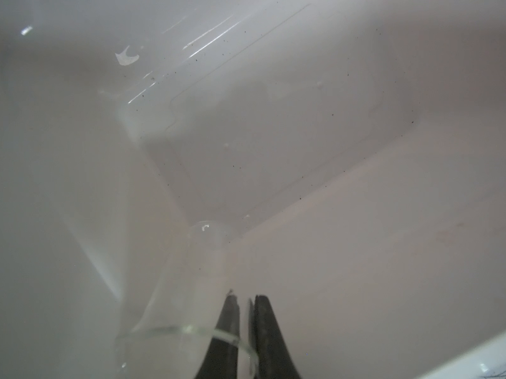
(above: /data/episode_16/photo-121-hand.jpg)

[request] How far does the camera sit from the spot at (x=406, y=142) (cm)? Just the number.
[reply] 22.6
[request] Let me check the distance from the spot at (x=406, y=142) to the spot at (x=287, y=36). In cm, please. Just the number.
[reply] 16.0
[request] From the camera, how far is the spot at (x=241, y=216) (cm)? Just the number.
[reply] 24.1
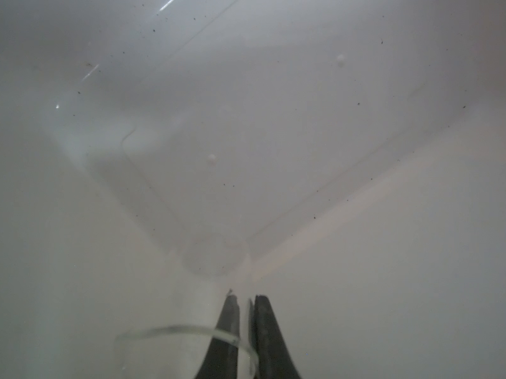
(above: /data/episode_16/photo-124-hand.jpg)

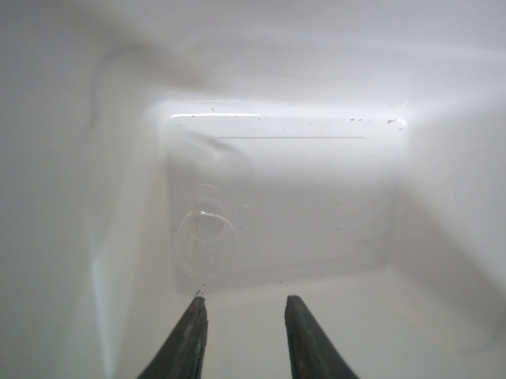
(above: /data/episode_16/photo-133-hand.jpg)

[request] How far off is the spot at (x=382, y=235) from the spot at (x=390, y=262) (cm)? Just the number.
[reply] 3.8
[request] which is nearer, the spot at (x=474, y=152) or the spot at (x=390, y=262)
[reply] spot at (x=474, y=152)
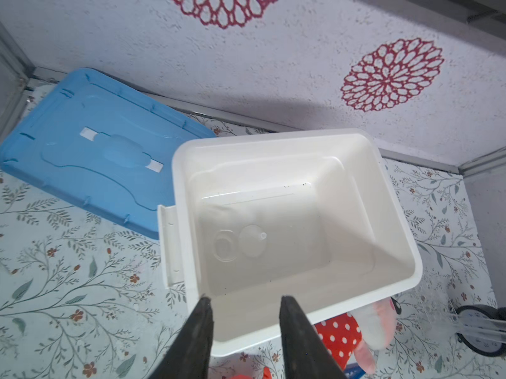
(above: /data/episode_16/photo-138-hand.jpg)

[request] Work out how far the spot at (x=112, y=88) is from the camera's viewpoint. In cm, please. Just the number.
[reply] 45.1
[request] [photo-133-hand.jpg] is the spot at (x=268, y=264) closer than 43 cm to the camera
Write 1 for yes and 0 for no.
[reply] 1
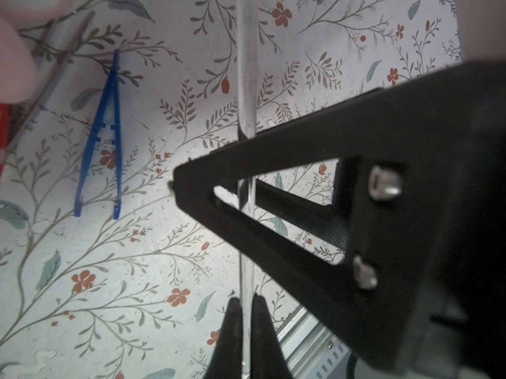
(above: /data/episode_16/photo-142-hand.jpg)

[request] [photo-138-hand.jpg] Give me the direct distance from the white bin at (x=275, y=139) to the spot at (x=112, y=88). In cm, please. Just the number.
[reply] 38.6
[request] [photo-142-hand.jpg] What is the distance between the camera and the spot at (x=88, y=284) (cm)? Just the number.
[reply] 15.9
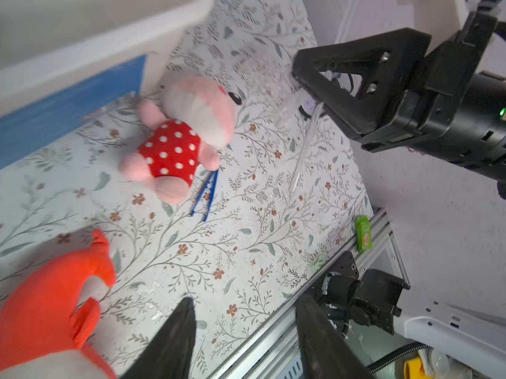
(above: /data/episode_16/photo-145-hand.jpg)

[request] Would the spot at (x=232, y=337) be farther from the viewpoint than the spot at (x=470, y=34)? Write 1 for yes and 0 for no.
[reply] 1
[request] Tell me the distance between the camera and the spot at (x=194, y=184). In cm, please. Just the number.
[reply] 35.4
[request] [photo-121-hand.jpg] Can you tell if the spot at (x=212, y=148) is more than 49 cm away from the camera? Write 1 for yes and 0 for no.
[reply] 0
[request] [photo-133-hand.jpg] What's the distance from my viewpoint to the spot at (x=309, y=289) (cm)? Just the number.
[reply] 26.3
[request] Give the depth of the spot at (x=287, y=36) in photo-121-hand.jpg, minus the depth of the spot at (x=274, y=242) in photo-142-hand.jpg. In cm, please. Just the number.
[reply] 14.5
